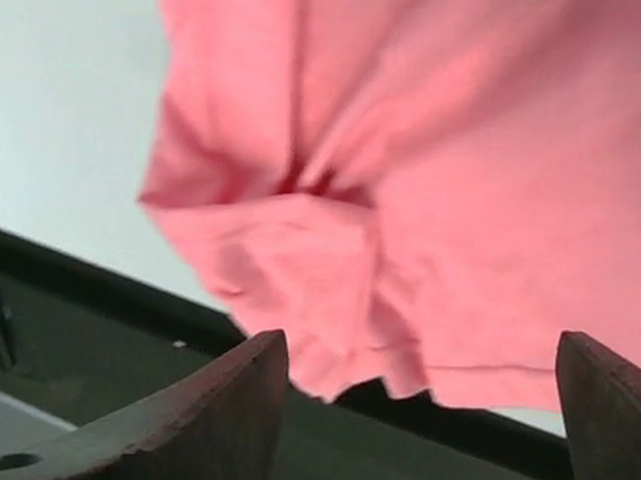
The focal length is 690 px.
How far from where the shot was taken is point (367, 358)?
1.036 feet

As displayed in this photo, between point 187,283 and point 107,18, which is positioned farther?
point 187,283

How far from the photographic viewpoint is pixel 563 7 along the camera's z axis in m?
0.205

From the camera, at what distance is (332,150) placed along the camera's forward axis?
0.888ft

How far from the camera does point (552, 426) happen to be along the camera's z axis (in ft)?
1.029

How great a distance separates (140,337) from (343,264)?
0.574 feet

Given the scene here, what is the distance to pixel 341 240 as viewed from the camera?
0.279m

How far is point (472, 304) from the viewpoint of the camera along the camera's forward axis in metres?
0.284

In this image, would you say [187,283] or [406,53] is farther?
[187,283]

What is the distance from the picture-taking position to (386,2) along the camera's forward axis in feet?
0.751

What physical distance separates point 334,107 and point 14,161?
0.658ft

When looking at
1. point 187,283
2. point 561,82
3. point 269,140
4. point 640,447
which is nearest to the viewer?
point 640,447

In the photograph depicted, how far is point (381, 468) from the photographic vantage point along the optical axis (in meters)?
0.381

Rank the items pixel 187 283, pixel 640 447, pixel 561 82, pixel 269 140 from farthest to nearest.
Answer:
1. pixel 187 283
2. pixel 269 140
3. pixel 561 82
4. pixel 640 447

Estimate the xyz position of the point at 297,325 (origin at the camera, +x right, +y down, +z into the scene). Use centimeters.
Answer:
(-1.4, 4.0, 31.9)

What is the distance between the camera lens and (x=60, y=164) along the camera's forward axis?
14.08 inches

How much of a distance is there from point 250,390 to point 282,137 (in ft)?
0.559

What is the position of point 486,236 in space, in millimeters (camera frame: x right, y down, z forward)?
(64, -2, 265)

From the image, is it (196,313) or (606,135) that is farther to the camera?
(196,313)

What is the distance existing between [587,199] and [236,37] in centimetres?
14.8

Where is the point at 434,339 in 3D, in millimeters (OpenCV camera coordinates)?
(49, 46, 302)

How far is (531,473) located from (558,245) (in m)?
0.143

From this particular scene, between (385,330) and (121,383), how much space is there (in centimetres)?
21.6
